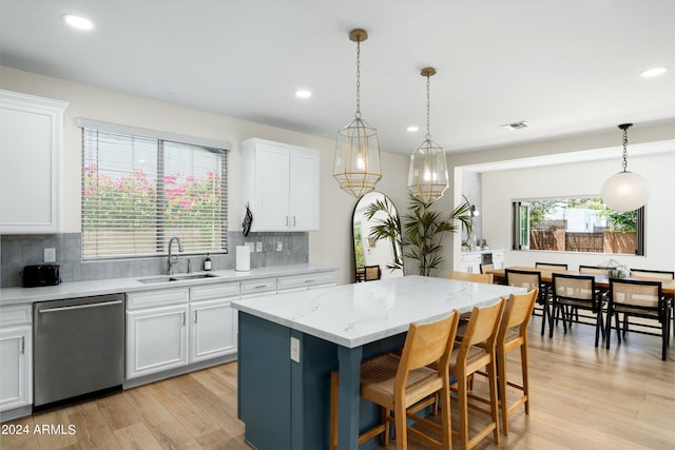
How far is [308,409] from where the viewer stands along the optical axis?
204 cm

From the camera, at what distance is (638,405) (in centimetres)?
296

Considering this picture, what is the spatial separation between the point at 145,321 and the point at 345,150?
2.25 m

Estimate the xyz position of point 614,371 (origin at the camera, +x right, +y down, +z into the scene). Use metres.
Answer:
(2.66, 1.41, 3.65)

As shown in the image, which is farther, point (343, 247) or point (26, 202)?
point (343, 247)

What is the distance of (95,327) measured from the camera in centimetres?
296

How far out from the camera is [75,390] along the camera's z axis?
114 inches

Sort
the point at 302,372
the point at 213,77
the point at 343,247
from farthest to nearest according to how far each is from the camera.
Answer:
1. the point at 343,247
2. the point at 213,77
3. the point at 302,372

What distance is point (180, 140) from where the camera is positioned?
12.9 feet

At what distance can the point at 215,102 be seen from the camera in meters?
3.86

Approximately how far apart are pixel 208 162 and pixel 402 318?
9.91ft

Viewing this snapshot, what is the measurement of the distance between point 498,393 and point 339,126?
3.33 m

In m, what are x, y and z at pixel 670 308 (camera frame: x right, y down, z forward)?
(3.75, 0.94, 4.28)

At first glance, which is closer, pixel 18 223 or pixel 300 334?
pixel 300 334

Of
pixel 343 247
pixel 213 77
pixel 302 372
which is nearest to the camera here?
pixel 302 372

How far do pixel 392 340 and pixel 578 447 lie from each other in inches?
51.5

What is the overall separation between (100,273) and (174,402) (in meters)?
1.37

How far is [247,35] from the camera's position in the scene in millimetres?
2494

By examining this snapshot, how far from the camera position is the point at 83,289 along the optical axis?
2.97 metres

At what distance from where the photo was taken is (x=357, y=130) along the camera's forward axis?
101 inches

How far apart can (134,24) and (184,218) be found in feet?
6.84

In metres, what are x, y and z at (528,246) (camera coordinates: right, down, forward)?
(4.17, 0.46, 8.27)

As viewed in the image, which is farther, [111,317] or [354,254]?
[354,254]
